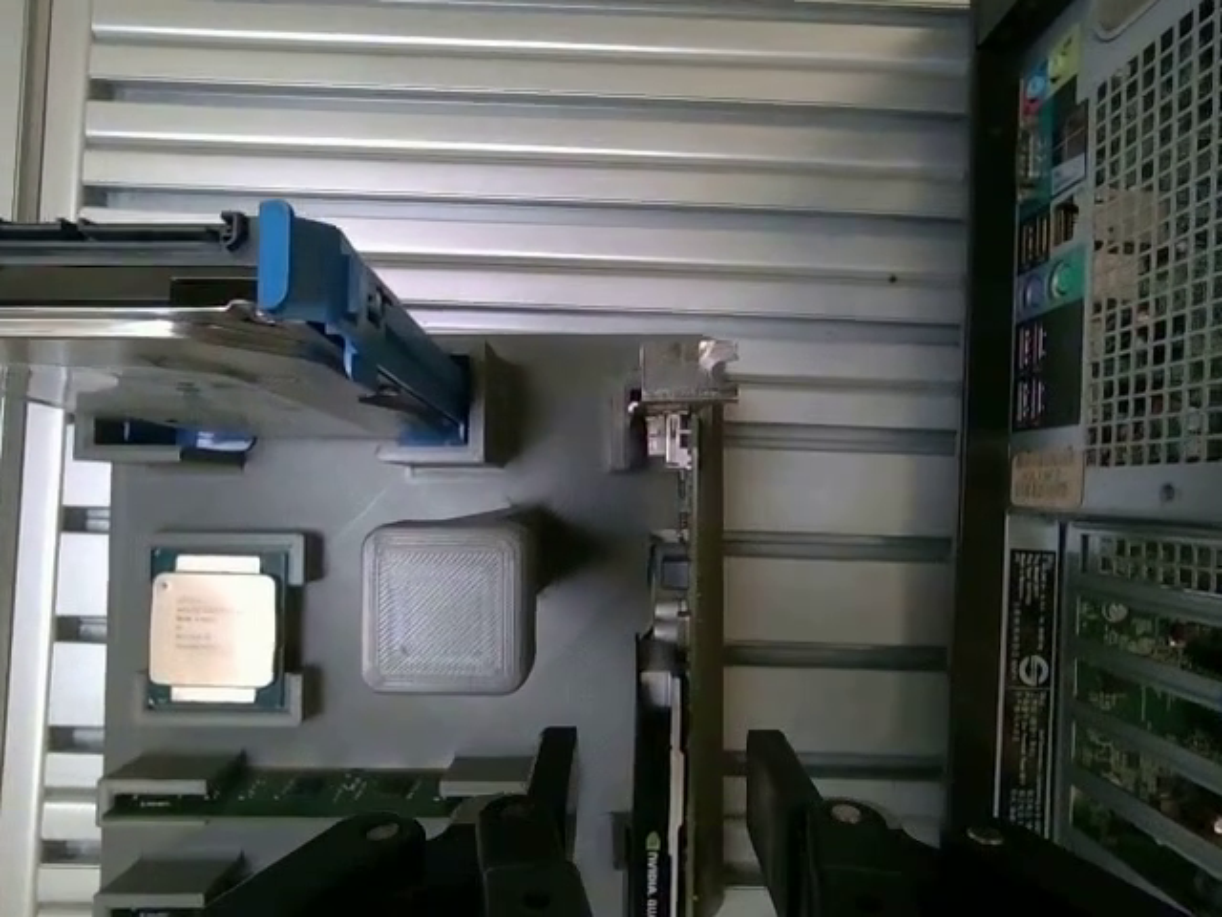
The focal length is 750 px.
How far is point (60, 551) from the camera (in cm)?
26.9
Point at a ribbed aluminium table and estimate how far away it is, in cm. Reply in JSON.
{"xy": [514, 155], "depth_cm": 27.5}
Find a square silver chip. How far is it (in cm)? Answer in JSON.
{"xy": [212, 627], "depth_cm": 24.6}
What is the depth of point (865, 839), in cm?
9.8
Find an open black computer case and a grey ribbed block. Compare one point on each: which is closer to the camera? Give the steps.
Open black computer case: pixel (1098, 287), depth ≈ 21.0 cm
Grey ribbed block: pixel (449, 602), depth ≈ 12.4 cm
Depths: 12.4 < 21.0
Closer to the camera: grey ribbed block
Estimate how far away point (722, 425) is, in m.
0.271
